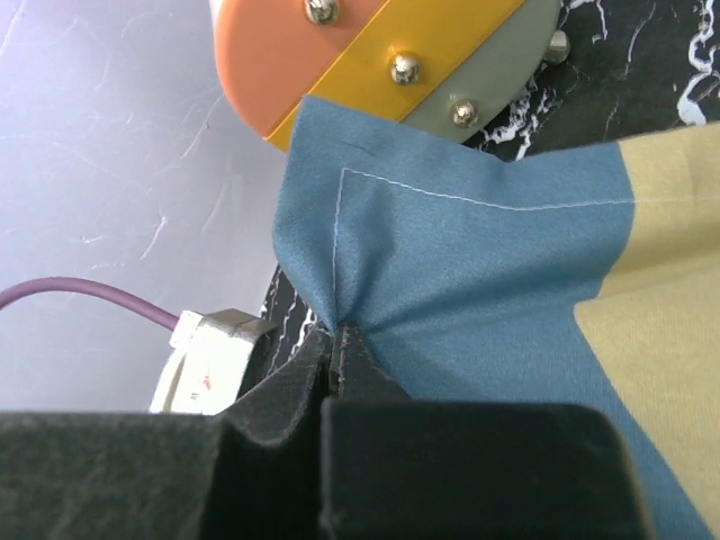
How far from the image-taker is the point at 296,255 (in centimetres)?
15.8

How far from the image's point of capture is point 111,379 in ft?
1.978

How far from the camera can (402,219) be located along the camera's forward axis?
0.168 metres

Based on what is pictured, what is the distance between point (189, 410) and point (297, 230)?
0.267 feet

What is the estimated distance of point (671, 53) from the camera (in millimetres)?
343

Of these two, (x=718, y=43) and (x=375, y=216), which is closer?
(x=375, y=216)

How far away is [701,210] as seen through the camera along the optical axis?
164 millimetres

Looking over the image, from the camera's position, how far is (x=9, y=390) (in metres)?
0.535

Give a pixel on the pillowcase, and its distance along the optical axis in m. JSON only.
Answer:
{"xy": [468, 259], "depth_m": 0.160}

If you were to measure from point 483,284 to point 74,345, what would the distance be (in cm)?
55.4

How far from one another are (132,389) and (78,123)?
0.331 meters

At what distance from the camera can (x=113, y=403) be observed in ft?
2.014

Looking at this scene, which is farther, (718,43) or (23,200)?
(23,200)

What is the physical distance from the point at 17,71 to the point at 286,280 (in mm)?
341

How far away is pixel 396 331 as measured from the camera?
0.518 ft

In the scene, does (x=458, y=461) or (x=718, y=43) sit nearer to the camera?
(x=458, y=461)

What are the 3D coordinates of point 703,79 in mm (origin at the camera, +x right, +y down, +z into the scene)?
(231, -128, 325)

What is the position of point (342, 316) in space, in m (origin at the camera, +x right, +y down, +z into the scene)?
(-0.005, 0.015, 0.153)
